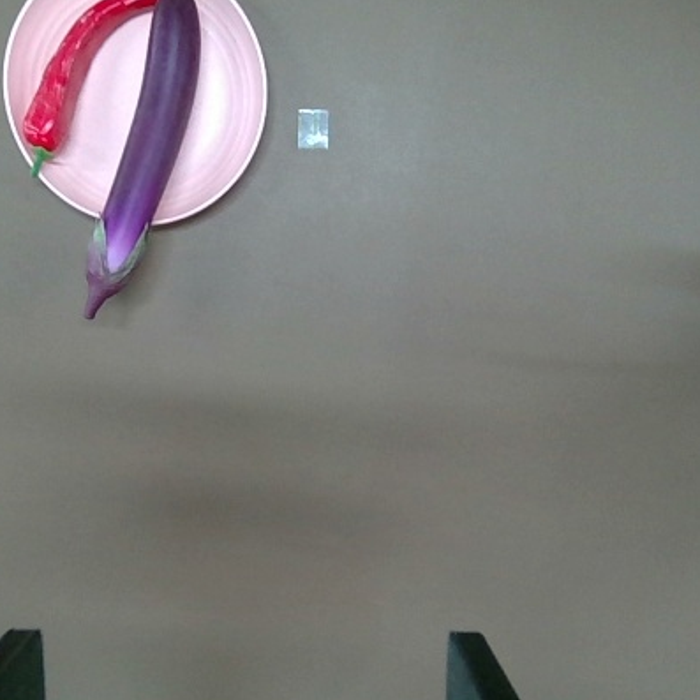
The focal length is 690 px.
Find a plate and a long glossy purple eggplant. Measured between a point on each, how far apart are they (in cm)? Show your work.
Plate: pixel (228, 111), depth ≈ 53.4 cm
Long glossy purple eggplant: pixel (163, 115), depth ≈ 49.4 cm
Offset in the image plane ≈ 4.8 cm
Depth offset = 53.4 − 49.4 = 4.0 cm
Total distance = √(offset in the image plane² + depth offset²) = √(4.8² + 4.0²) = 6.2 cm
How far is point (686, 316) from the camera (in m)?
0.576
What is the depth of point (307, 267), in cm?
56.3
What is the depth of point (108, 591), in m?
0.615
